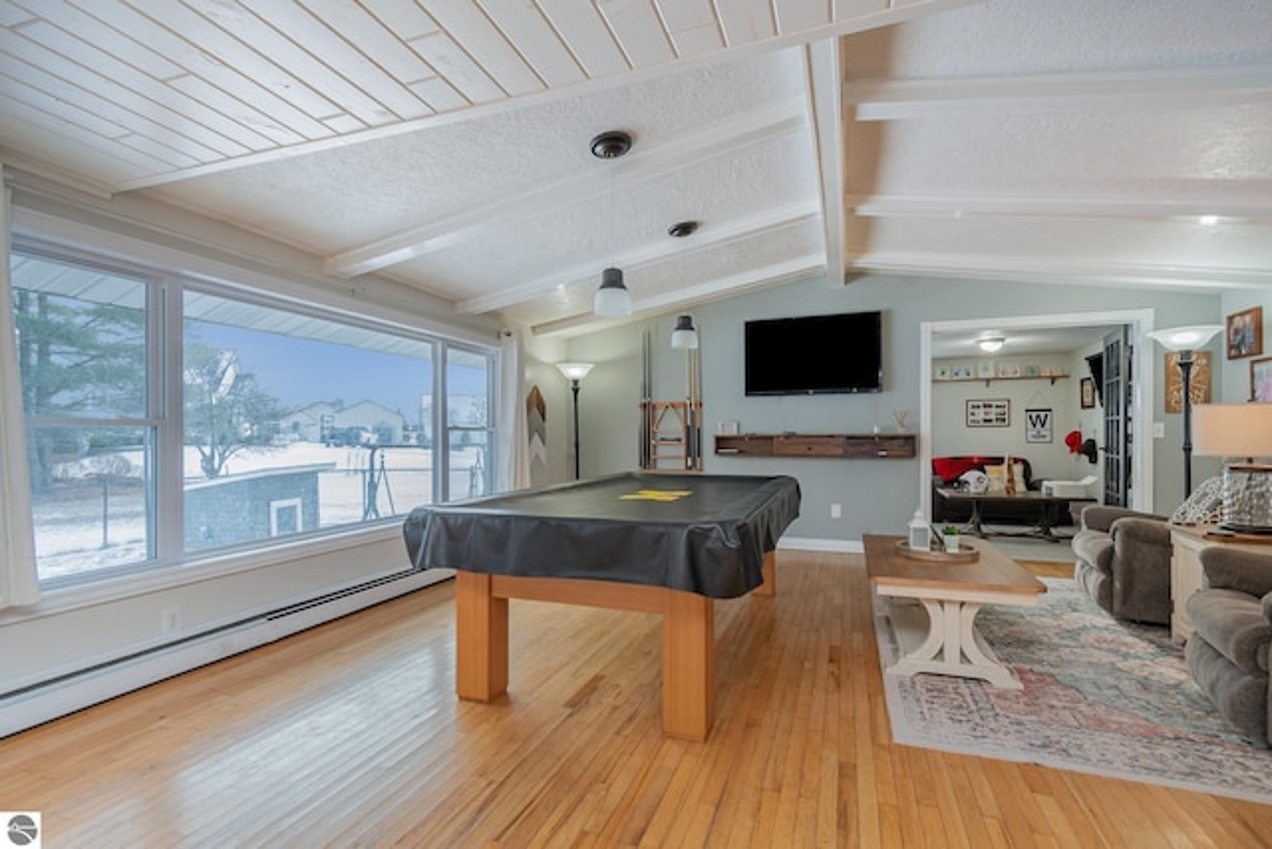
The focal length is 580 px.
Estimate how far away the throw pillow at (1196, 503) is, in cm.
320.2
